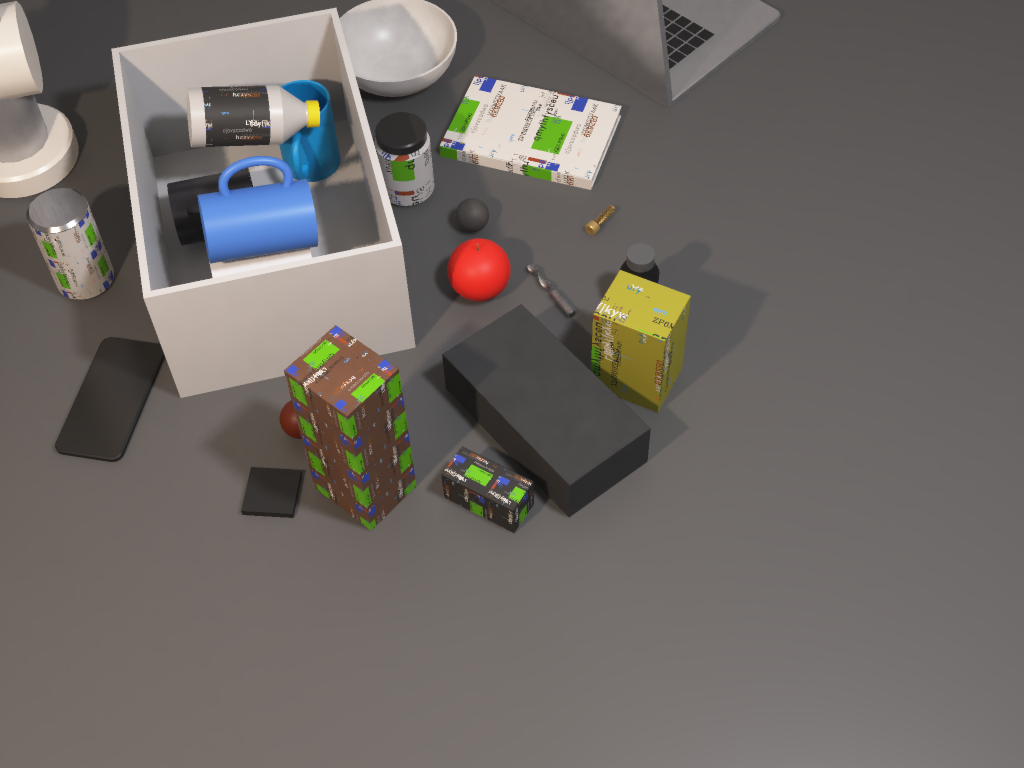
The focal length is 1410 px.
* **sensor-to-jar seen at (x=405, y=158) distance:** 1.61 m
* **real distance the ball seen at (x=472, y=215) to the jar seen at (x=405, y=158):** 0.10 m
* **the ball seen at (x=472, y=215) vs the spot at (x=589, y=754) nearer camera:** the spot at (x=589, y=754)
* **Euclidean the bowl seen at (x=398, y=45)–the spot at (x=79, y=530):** 0.77 m
